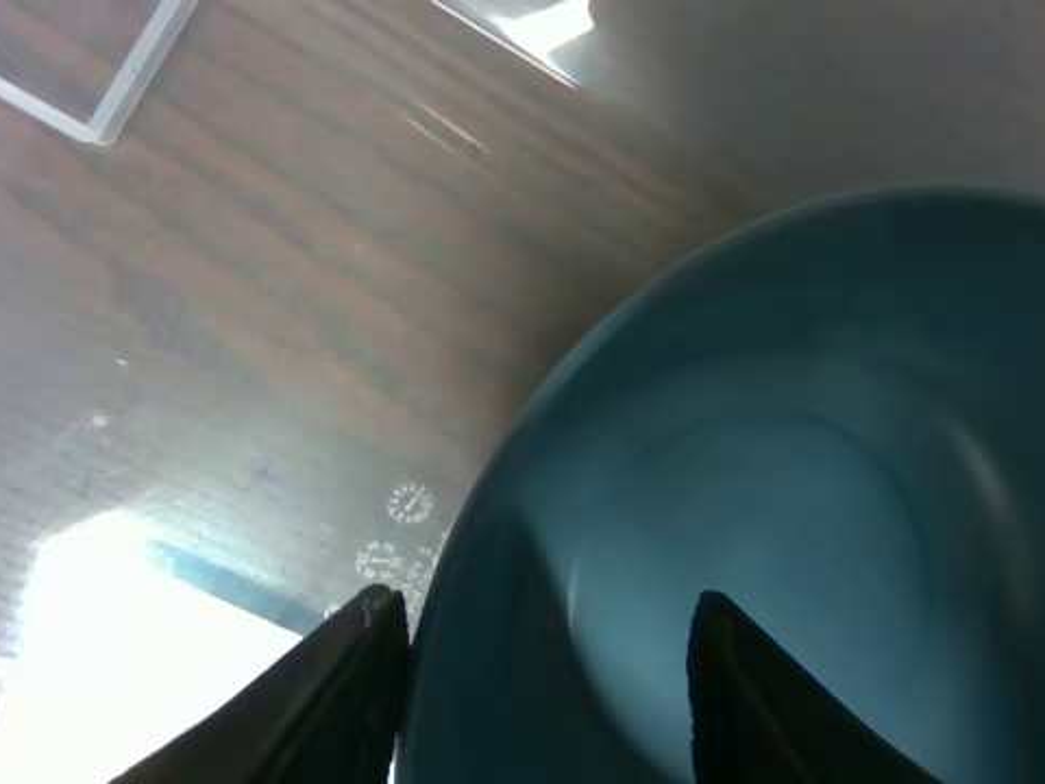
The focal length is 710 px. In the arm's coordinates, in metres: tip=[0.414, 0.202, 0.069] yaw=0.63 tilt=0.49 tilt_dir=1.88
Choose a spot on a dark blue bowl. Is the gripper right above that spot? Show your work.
Dark blue bowl: at (974, 501)
Going straight down, the gripper lands at: (490, 546)
Gap right in the image: about 0.108 m
Gap up in the image: about 0.011 m
Image right, in the arm's axes = (cos(yaw), sin(yaw)) = (cos(0.63), sin(0.63)) = (0.808, 0.589)
Image up, in the arm's axes = (-sin(yaw), cos(yaw)) = (-0.589, 0.808)
Move = gap right * image right + gap up * image up = 0.108 * (0.808, 0.589) + 0.011 * (-0.589, 0.808) = (0.081, 0.073) m
New position = tip + move = (0.414, 0.202) + (0.081, 0.073) = (0.495, 0.275) m
Length of the move = sqrt(0.081^2 + 0.073^2) = 0.109 m
Lined up (within 0.02 m)? 0.109 >= 0.02, so no
